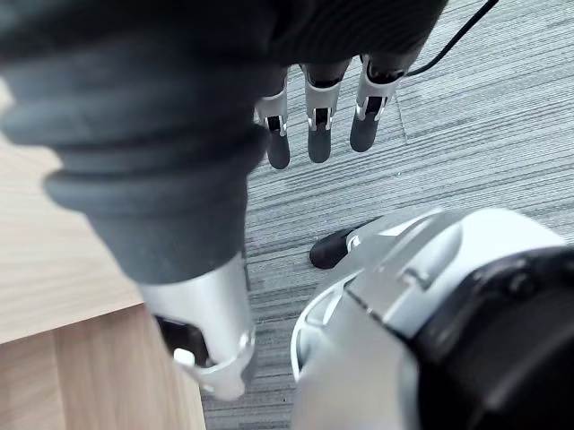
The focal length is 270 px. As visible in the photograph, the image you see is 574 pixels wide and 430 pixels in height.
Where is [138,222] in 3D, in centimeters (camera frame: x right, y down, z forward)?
(-2.7, -0.1, 5.1)

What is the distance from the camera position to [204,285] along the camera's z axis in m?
0.063

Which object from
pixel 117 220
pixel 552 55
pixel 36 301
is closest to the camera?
pixel 117 220

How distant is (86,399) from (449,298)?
2.807 feet

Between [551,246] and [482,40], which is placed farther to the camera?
[482,40]

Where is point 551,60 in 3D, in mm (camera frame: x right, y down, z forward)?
(522, -318, 505)

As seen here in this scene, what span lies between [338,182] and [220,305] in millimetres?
556

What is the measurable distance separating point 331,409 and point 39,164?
569 millimetres

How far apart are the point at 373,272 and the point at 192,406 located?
681 mm

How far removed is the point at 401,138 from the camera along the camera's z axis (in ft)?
1.854

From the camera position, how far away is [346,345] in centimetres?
7.3

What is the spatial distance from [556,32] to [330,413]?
0.808 metres

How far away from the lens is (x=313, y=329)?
9.6 centimetres

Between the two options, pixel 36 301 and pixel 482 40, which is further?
pixel 482 40

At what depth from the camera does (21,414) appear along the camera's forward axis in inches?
22.53

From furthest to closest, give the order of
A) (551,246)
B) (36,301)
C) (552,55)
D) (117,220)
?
(552,55), (36,301), (551,246), (117,220)

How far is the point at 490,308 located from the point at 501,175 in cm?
59.4

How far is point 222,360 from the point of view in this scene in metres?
0.076

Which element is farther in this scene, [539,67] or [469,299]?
[539,67]

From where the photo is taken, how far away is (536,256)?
68 mm

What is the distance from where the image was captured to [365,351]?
68 mm

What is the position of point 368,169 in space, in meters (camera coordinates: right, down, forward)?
(0.188, -0.119, 0.577)

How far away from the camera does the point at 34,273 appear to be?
385mm
